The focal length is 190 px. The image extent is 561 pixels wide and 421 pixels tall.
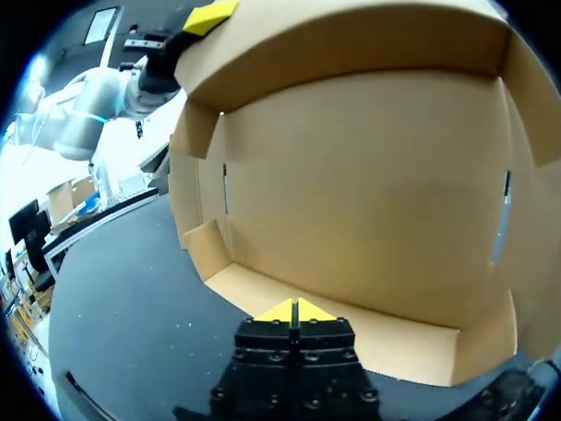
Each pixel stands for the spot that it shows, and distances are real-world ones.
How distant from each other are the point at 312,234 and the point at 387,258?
47 millimetres

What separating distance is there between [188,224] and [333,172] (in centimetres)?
16.2

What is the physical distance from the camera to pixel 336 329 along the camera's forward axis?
69mm

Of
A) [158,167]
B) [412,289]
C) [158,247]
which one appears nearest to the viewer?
[412,289]

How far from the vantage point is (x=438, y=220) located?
0.07m

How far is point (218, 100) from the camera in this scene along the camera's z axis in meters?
0.13

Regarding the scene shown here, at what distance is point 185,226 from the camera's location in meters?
0.20

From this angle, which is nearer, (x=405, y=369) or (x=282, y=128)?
(x=405, y=369)

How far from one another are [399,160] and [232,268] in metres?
0.15

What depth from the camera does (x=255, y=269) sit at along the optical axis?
154mm

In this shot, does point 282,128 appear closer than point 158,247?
Yes

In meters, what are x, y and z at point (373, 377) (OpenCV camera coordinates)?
(0.042, 0.076, 0.057)

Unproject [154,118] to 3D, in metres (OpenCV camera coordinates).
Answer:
(-1.180, -0.876, 1.377)

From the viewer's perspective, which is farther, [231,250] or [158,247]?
[158,247]

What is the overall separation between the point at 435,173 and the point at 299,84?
9.4 cm

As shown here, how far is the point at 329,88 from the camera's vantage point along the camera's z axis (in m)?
0.09

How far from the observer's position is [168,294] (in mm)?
135

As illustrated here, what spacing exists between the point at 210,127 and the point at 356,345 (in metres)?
0.19

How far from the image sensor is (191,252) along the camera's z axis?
0.487 ft

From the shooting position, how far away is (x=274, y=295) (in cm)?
12.8

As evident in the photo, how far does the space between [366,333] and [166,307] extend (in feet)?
0.47

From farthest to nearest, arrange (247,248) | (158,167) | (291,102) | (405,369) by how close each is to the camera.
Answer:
(158,167) → (247,248) → (291,102) → (405,369)

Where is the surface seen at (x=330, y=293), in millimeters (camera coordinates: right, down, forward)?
(32, 53, 115)
